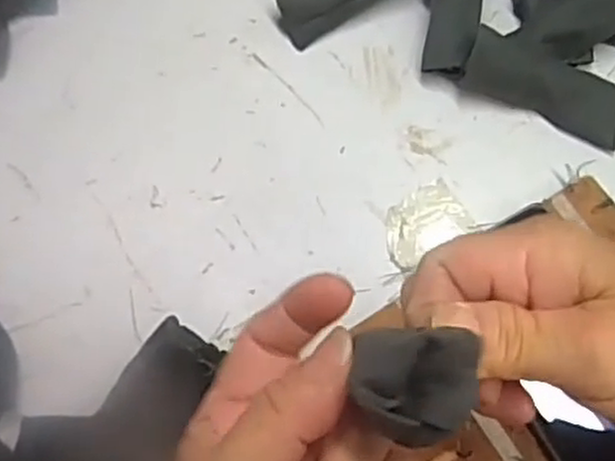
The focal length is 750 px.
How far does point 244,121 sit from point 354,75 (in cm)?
7.7

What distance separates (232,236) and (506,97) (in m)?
0.190

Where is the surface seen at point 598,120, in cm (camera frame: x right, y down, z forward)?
(18.0, -6.8, 44.4)

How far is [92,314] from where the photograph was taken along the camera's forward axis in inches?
18.30

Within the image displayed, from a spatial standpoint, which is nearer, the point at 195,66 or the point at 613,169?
the point at 613,169

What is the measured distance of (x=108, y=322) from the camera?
18.14 inches

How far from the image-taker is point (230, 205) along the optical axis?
1.560 feet

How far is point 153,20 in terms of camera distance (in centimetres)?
53.4

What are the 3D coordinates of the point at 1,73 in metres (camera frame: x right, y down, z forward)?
(-0.198, -0.105, 0.538)

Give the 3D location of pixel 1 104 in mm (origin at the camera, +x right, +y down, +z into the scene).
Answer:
(-195, -82, 530)

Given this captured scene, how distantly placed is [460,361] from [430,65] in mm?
333

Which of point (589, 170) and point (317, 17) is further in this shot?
point (317, 17)

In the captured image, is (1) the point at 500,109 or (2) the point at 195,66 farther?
(2) the point at 195,66

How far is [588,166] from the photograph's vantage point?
0.443 metres

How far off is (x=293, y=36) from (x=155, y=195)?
0.444 ft

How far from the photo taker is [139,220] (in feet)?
1.585

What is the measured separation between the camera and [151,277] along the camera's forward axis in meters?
0.468

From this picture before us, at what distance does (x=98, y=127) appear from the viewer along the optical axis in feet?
1.677

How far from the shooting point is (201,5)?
1.748 ft

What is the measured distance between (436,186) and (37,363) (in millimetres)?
251

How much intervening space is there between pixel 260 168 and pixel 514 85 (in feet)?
0.549
